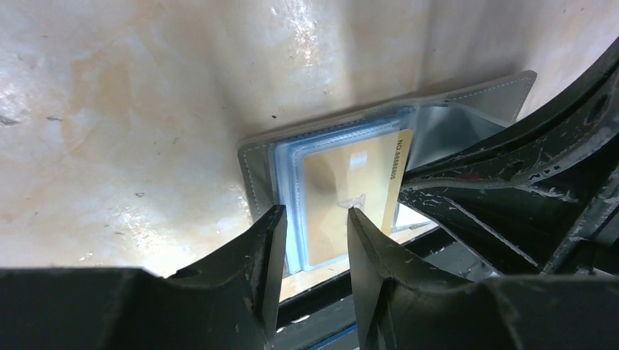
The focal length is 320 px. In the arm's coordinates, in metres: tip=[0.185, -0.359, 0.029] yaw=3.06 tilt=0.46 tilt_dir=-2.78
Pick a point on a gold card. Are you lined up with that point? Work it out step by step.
Gold card: pixel (353, 173)
Going straight down, the gripper lands at: (308, 205)
Gap right in the image: about 0.022 m
Gap up in the image: about 0.015 m
Image right, in the arm's axes = (cos(yaw), sin(yaw)) = (cos(3.06), sin(3.06)) = (-0.997, 0.082)
Image up, in the arm's axes = (-sin(yaw), cos(yaw)) = (-0.082, -0.997)
Move = gap right * image right + gap up * image up = 0.022 * (-0.997, 0.082) + 0.015 * (-0.082, -0.997) = (-0.023, -0.013) m
New position = tip + move = (0.185, -0.359) + (-0.023, -0.013) = (0.162, -0.372) m
Length of the move = sqrt((-0.023)^2 + (-0.013)^2) = 0.026 m
Lined up (within 0.02 m)? 0.026 >= 0.02, so no
